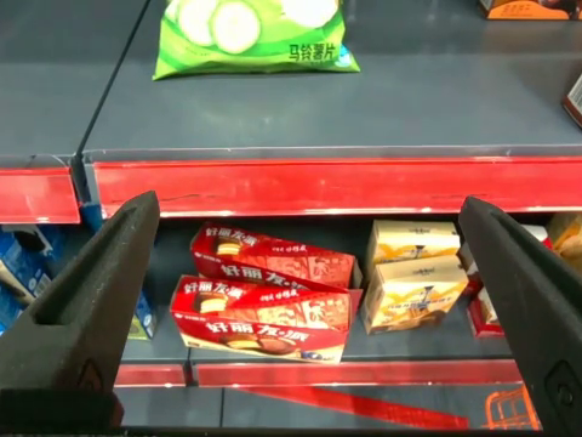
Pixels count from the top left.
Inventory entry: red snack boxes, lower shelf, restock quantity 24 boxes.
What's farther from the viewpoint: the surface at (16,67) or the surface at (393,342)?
surface at (393,342)

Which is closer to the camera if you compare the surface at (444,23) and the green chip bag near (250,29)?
green chip bag near (250,29)

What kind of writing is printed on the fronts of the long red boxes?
White Chinese characters

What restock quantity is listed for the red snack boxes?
24 boxes

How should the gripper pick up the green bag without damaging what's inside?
Grip it gently by its sealed edge, since squeezing the middle could crush the contents.

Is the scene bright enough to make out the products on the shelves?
Yes, the lighting is bright enough to see the packages clearly, though the lower shelf has some shadow.

